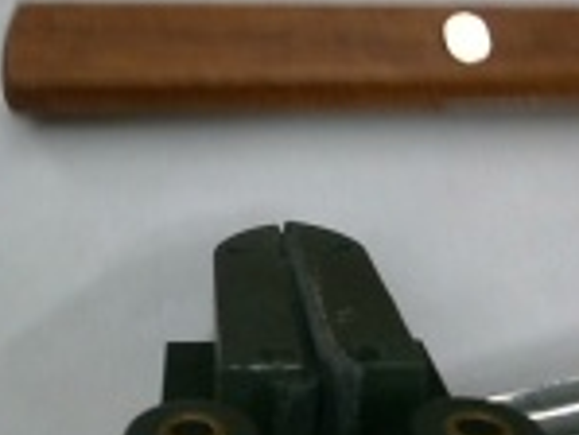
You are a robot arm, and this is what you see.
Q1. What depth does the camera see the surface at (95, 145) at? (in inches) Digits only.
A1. 4.7

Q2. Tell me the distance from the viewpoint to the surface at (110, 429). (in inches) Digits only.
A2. 4.3

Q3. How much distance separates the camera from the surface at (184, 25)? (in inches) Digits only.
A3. 4.5

